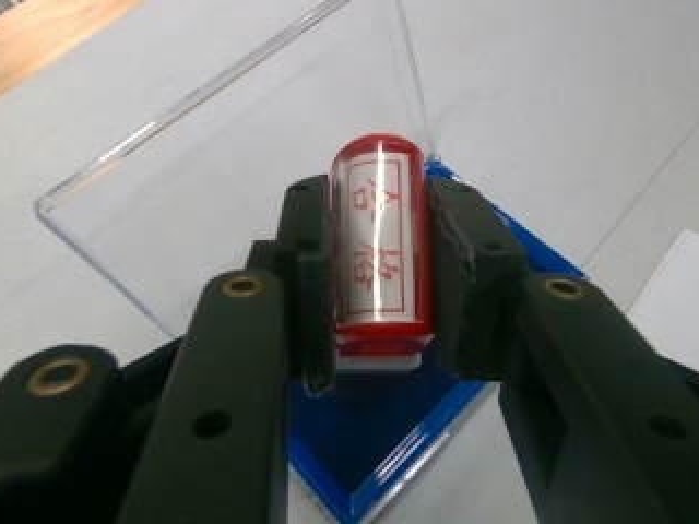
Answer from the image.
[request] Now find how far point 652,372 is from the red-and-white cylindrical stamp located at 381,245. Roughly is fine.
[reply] 0.05 m
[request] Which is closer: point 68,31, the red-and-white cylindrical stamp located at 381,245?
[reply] the red-and-white cylindrical stamp located at 381,245
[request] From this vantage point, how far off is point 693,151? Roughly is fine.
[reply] 0.23 m
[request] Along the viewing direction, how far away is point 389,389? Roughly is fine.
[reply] 0.18 m
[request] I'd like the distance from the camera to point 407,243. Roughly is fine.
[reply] 0.10 m
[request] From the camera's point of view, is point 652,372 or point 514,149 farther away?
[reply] point 514,149
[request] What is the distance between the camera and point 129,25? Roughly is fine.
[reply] 0.29 m
